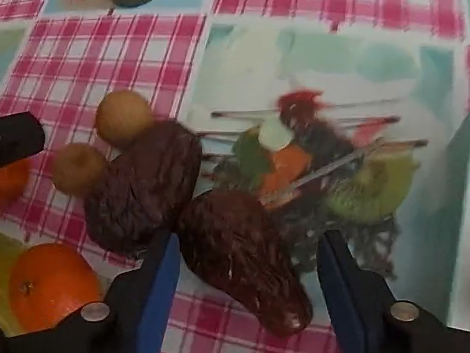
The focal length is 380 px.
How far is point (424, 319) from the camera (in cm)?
7.2
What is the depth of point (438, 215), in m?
0.13
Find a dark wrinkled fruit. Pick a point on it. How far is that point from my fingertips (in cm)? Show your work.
Where the fingertips would meet: at (248, 247), depth: about 12.9 cm
Dark wrinkled fruit: at (231, 241), depth: about 11.1 cm
Forward = object depth - fingertip depth = 11.1 - 12.9 = -1.8 cm
Right of the fingertips: about -0.5 cm
Down from the fingertips: about -0.7 cm
Straight-line distance = sqrt(forward^2 + right^2 + down^2) = sqrt((-1.8)^2 + (-0.5)^2 + (-0.7)^2) = 2.0 cm
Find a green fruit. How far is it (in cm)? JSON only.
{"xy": [369, 196], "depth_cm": 13.8}
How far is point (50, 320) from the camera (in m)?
0.11
